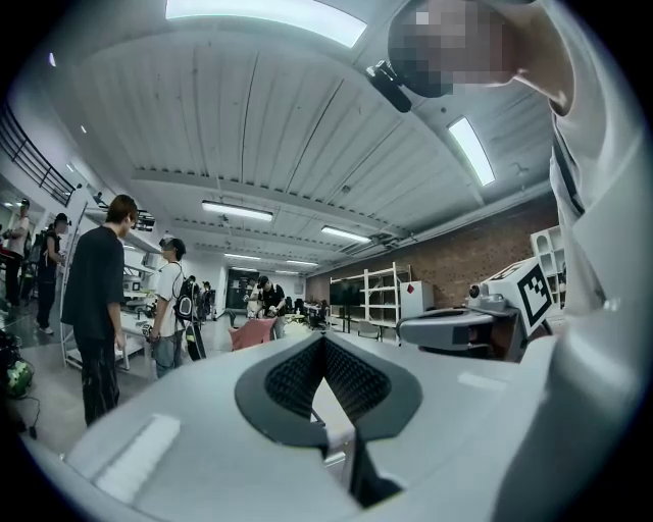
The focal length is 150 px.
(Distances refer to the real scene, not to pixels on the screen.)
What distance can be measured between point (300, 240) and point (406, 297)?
3375mm

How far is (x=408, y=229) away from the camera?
380.8 cm

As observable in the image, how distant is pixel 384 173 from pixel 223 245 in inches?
222.90

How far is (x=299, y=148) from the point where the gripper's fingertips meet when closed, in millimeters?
2155

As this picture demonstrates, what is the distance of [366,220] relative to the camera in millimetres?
3245

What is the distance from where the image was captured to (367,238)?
3511mm

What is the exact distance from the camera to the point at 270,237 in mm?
4343

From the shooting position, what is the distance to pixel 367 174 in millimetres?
2095

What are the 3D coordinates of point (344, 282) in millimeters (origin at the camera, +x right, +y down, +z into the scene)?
(728, 852, 5065)

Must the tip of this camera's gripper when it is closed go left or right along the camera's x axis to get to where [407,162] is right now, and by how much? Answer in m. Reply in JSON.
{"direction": "right", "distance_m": 1.171}

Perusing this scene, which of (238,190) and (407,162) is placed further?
(238,190)

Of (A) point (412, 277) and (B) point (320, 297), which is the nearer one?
(A) point (412, 277)

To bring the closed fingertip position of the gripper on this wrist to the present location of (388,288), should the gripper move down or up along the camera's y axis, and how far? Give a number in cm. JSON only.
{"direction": "down", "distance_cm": 70.7}

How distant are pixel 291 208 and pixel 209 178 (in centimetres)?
160.2

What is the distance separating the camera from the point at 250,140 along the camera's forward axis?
149.6cm

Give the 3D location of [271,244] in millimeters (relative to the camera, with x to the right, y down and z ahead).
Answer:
(-1739, -464, 5081)

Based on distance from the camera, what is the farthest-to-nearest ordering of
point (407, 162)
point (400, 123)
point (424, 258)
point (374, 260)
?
point (374, 260) > point (424, 258) > point (407, 162) > point (400, 123)

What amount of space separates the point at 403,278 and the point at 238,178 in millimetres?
4319

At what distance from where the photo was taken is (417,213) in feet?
9.80

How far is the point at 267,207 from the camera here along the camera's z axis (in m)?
2.96

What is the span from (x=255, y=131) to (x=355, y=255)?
14.733 ft

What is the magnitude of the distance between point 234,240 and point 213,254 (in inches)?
66.40

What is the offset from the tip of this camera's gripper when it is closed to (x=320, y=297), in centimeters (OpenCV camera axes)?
(-7.8, 148.9, 572.2)

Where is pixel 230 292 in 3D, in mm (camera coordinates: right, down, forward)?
(-3960, 1479, 5891)

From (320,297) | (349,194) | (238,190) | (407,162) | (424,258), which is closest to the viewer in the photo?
(407,162)

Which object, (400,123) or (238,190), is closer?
(400,123)

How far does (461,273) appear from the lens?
2.55 meters
